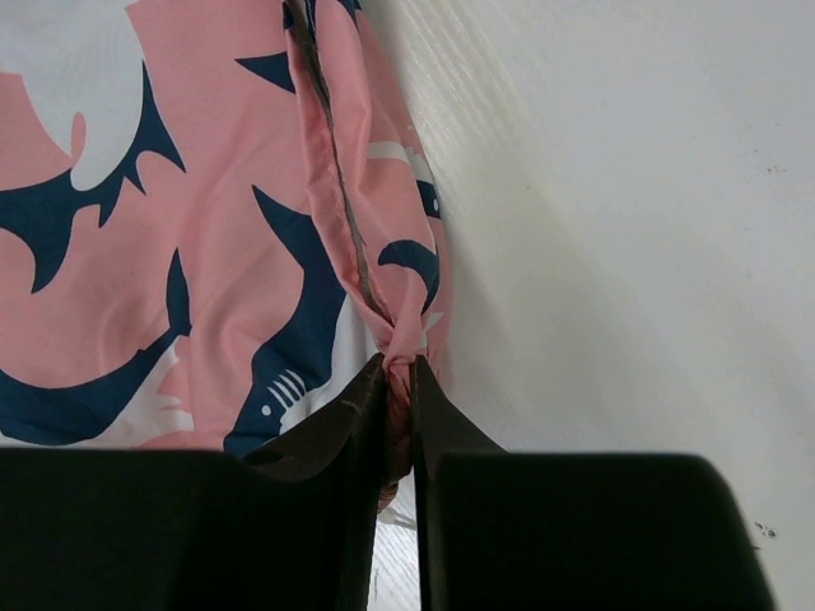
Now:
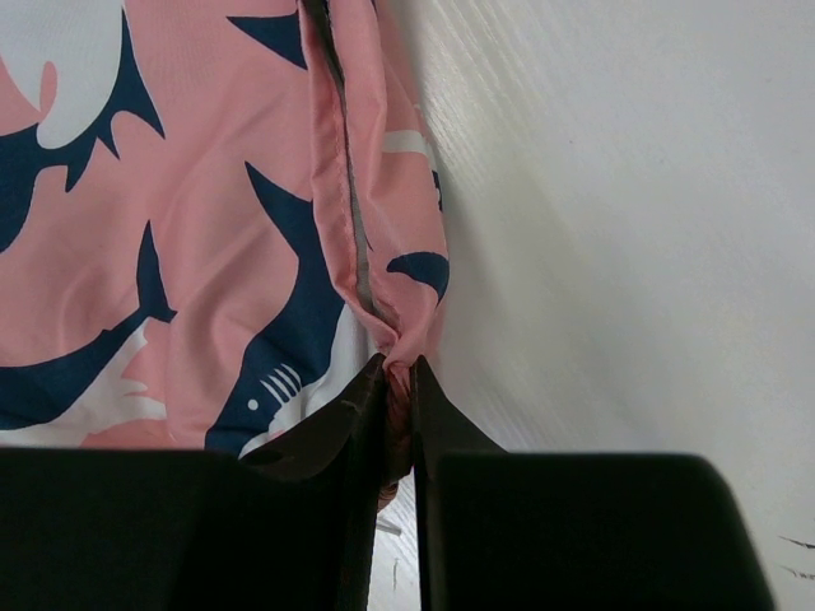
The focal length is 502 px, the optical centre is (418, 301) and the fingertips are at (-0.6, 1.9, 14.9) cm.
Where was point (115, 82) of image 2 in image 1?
[138, 125]
